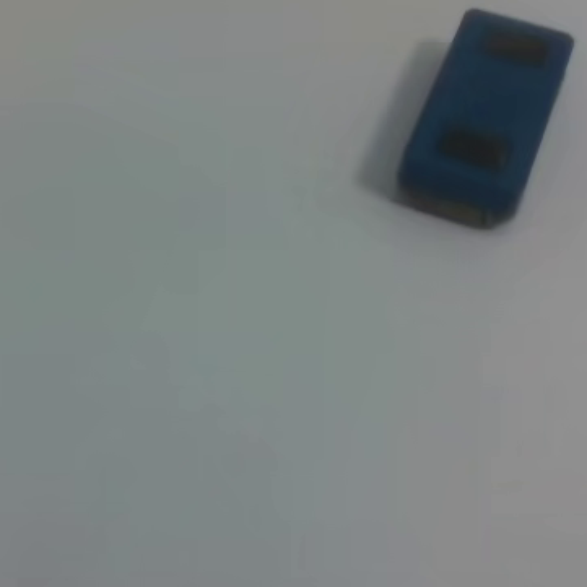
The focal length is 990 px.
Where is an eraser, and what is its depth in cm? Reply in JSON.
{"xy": [485, 114], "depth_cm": 44.8}
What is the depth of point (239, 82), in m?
0.493
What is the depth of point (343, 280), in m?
0.446
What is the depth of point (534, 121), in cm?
44.5
